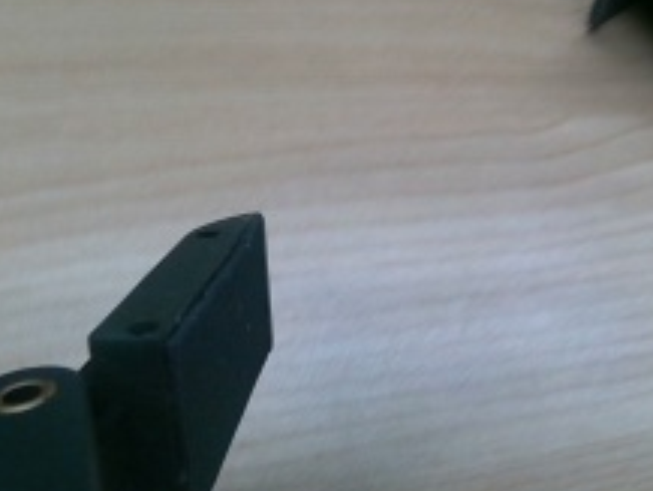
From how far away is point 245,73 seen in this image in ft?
0.625

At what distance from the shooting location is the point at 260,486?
0.436 ft

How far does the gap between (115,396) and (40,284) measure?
9.5 cm

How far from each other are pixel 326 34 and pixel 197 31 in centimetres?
3.8

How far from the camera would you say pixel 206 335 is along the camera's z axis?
7.7 cm

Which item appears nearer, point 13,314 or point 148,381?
point 148,381

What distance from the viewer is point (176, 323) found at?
2.84 inches

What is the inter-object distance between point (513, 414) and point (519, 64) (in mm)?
108

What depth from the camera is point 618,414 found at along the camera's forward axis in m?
0.137

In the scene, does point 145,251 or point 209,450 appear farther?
point 145,251

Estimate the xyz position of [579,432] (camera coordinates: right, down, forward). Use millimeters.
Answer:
(54, 40, 136)

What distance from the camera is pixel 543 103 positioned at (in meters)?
0.184

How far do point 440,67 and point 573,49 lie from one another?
0.145 ft

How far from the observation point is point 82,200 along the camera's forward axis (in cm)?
16.9

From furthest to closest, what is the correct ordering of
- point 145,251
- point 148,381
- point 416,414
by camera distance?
point 145,251 → point 416,414 → point 148,381

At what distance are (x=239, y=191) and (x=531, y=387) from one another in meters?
0.086

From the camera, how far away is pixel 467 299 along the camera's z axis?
15.2 cm

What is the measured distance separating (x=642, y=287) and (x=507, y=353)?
1.58 inches

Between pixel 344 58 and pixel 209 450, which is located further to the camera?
pixel 344 58

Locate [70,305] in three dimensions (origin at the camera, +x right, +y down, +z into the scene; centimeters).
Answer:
(-5.6, 1.3, 15.4)

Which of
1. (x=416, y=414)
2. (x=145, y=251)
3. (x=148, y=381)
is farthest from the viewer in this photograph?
(x=145, y=251)

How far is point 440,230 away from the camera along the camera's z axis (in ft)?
0.533

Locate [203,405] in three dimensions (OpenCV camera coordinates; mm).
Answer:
(-14, 18, 77)
